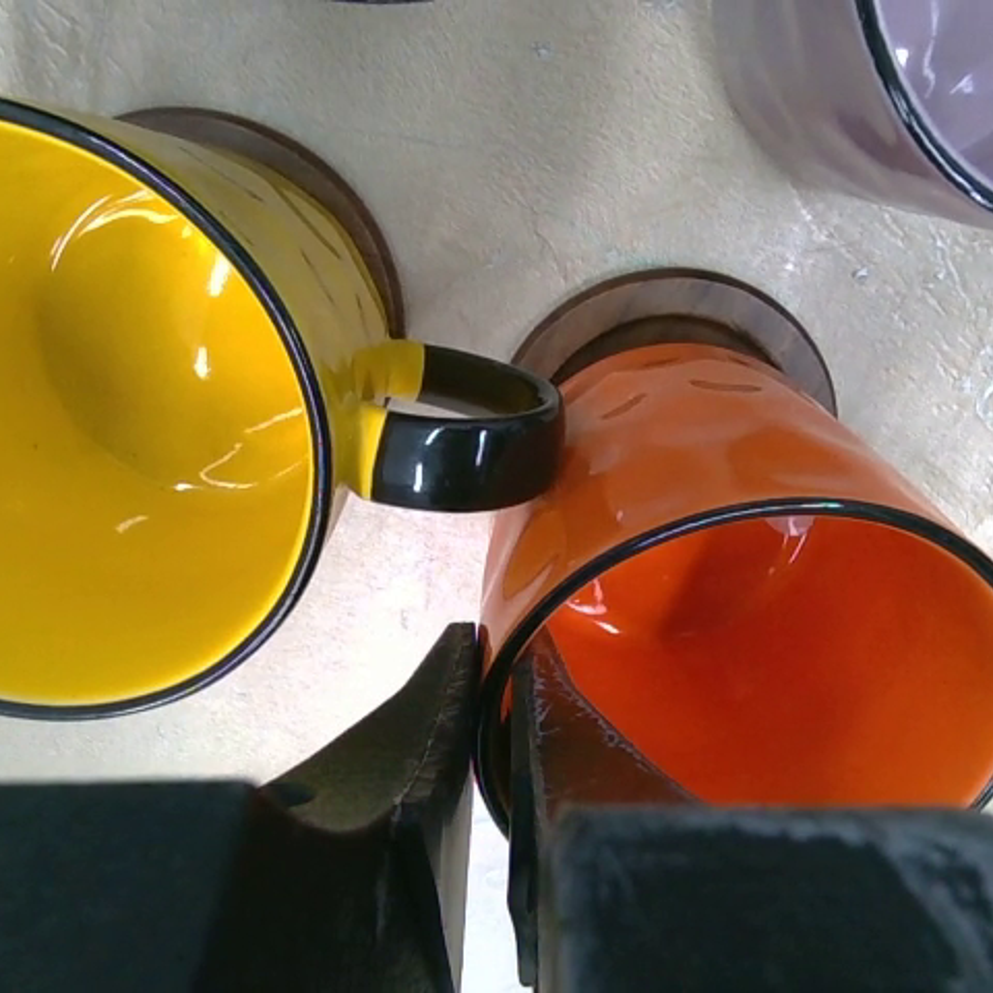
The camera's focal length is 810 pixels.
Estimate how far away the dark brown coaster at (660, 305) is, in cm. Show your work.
True size ≈ 6.7 cm
Opposite edges: (549, 316), (816, 348)
Size in pixels = sqrt((816 - 549)^2 + (348 - 316)^2) = 269 px
Depth = focal length * true size / size in pixels = 810 * 6.7 / 269 = 20.2 cm
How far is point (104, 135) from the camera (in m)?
0.097
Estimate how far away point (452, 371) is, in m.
0.161
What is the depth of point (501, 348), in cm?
20.0
